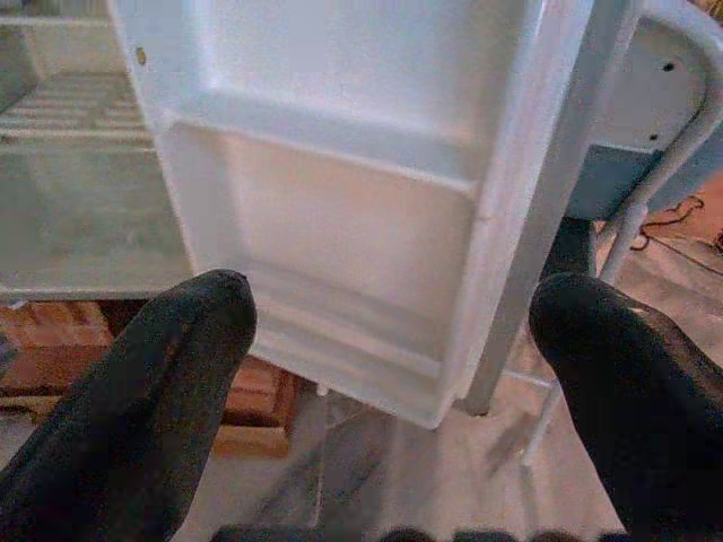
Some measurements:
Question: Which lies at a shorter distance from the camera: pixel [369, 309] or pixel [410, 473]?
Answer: pixel [369, 309]

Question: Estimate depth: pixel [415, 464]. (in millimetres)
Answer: 849

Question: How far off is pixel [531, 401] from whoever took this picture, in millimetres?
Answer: 947

